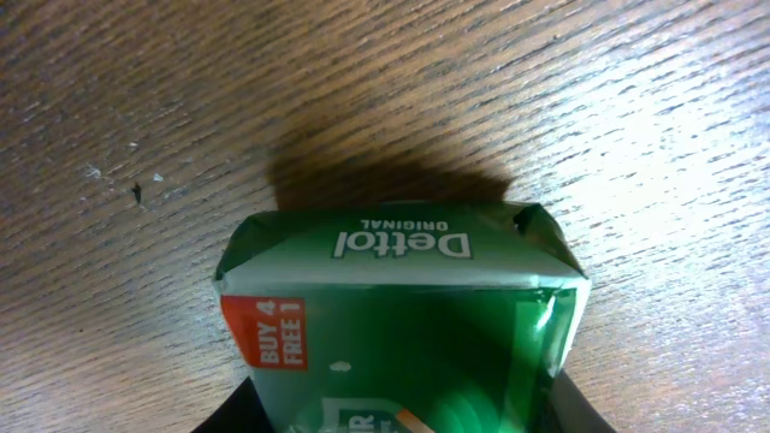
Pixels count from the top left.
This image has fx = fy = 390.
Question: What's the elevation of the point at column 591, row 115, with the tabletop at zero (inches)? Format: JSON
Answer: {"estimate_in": 0.0}

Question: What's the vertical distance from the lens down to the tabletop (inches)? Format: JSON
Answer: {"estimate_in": 2.7}

